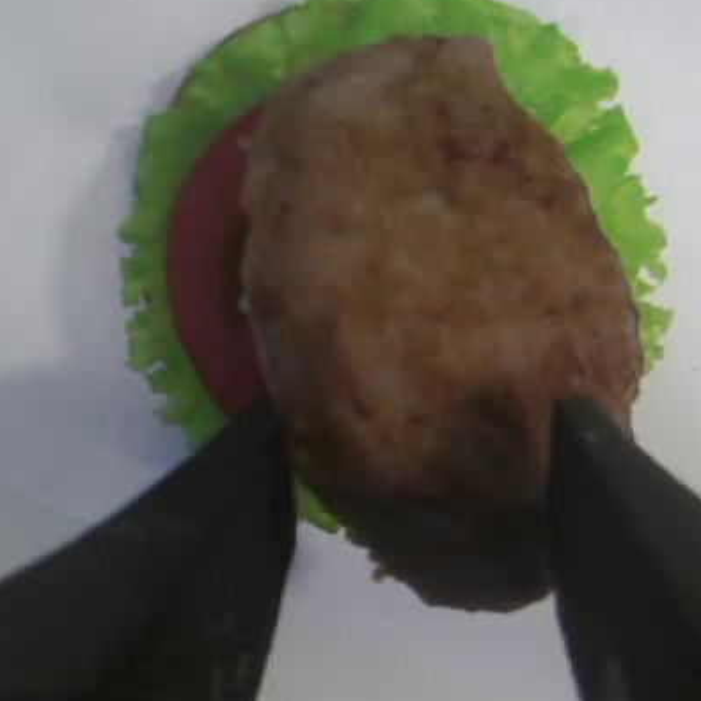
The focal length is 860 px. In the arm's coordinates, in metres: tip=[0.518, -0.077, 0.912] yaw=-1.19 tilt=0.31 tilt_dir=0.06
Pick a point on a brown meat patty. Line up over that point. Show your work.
Brown meat patty: at (432, 306)
Going straight down, the gripper lands at: (424, 465)
Error right in the picture ≈ 0.000 m
Error up in the picture ≈ 0.024 m
Picture right, in the arm's axes = (cos(yaw), sin(yaw)) = (cos(-1.19), sin(-1.19)) = (0.372, -0.928)
Picture up, in the arm's axes = (-sin(yaw), cos(yaw)) = (0.928, 0.372)
Move = error right × picture right + error up × picture up = 0.000 × (0.372, -0.928) + 0.024 × (0.928, 0.372) = (0.022, 0.009) m
Target = tip + move = (0.518, -0.077) + (0.022, 0.009) = (0.540, -0.068) m
Length of the move = √(0.022² + 0.009²) = 0.024 m
Lined up to begin with (within 0.02 m)? 0.024 ≥ 0.02, so no
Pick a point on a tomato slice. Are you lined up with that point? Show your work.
Tomato slice: at (208, 272)
Going straight down, the gripper lands at: (424, 465)
Error right in the picture ≈ -0.036 m
Error up in the picture ≈ 0.024 m
Picture right, in the arm's axes = (cos(yaw), sin(yaw)) = (cos(-1.19), sin(-1.19)) = (0.372, -0.928)
Picture up, in the arm's axes = (-sin(yaw), cos(yaw)) = (0.928, 0.372)
Move = error right × picture right + error up × picture up = -0.036 × (0.372, -0.928) + 0.024 × (0.928, 0.372) = (0.009, 0.042) m
Target = tip + move = (0.518, -0.077) + (0.009, 0.042) = (0.527, -0.035) m
Length of the move = √(0.009² + 0.042²) = 0.043 m
Lined up (within 0.02 m)? 0.043 ≥ 0.02, so no
